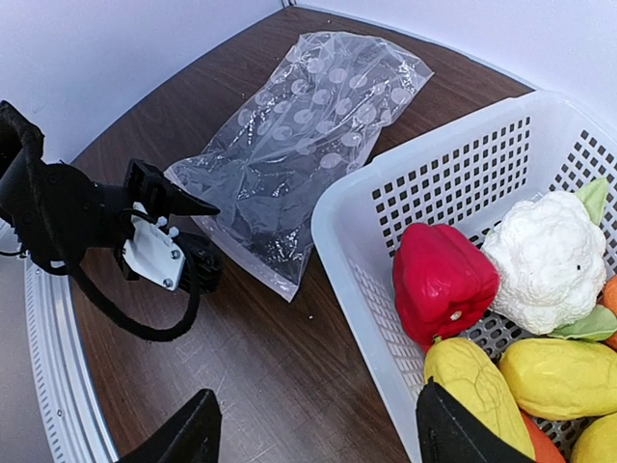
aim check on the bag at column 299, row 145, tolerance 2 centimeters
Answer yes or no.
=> no
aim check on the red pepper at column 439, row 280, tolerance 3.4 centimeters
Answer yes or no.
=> no
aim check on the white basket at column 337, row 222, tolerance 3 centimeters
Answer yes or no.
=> yes
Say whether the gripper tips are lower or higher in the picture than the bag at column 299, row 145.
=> lower
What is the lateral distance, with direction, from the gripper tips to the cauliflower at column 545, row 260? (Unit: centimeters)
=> right by 15.8 centimeters
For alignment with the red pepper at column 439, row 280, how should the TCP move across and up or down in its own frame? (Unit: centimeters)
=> right by 7.7 centimeters / down by 2.0 centimeters
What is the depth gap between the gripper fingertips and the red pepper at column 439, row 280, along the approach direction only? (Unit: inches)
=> 4.0 inches
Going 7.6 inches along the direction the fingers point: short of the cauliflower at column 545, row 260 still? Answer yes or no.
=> no
